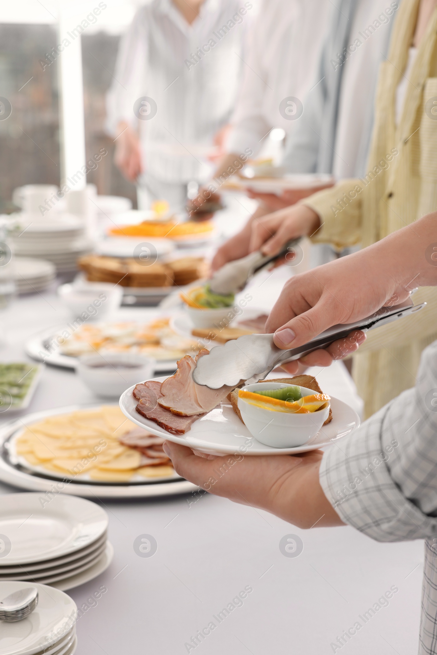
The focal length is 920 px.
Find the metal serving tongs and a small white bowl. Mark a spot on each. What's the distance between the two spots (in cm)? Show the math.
Metal serving tongs: pixel (267, 355), depth ≈ 95.8 cm
Small white bowl: pixel (280, 420), depth ≈ 90.5 cm
Difference across the image ≈ 6.3 cm
Depth difference = 95.8 - 90.5 = 5.3 cm
Total distance = √(difference across the image² + depth difference²) = √(6.3² + 5.3²) = 8.2 cm
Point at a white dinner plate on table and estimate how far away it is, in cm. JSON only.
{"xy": [236, 433], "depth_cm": 94.6}
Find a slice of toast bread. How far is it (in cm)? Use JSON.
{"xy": [284, 381], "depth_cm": 105.6}
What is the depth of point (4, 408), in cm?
140.4
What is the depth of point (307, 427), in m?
0.908
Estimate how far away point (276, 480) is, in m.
0.891
